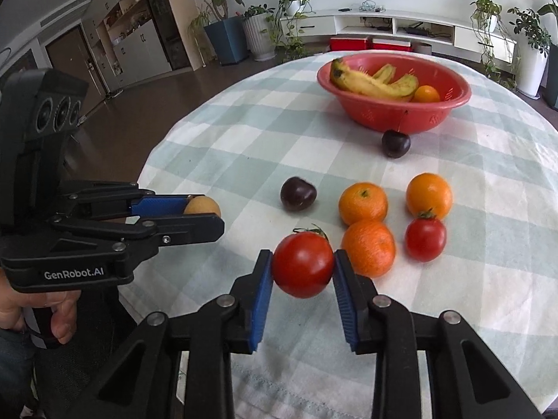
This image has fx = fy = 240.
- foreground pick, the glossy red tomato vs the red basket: glossy red tomato
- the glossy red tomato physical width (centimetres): 2.9
